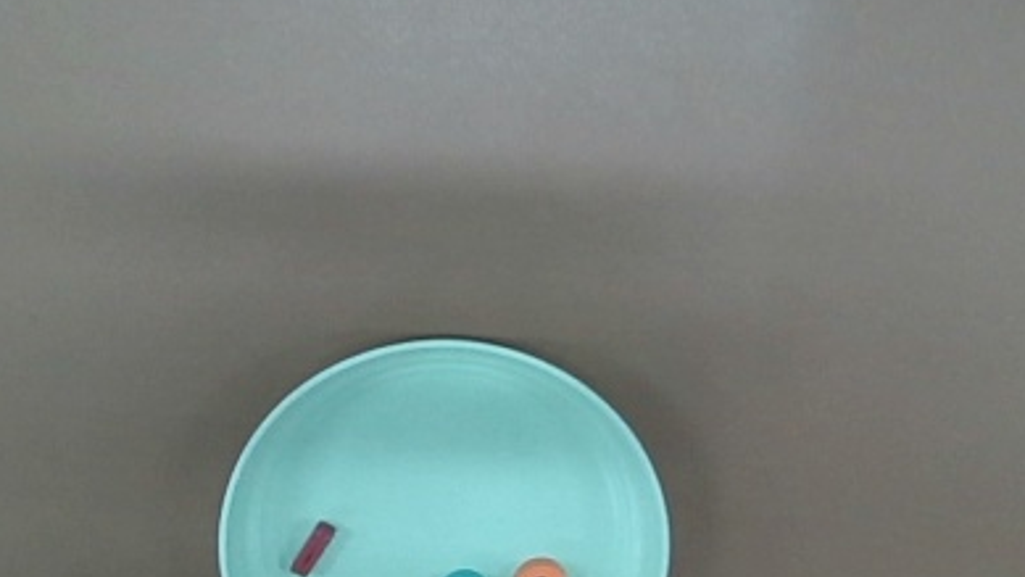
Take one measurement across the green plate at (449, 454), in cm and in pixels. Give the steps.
Actual size ≈ 19.6 cm
Edge pixels: (220, 545), (667, 545)
Size in pixels = 667 − 220 = 447 px
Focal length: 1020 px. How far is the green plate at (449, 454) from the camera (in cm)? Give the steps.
Distance = focal length × actual size ÷ size in pixels = 1020 × 19.6 ÷ 447 = 44.7 cm
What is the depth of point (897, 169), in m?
0.44
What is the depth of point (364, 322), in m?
0.45
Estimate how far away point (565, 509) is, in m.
0.47
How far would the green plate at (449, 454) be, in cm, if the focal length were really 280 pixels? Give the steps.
Distance = focal length × actual size ÷ size in pixels = 280 × 19.6 ÷ 447 = 12.3 cm
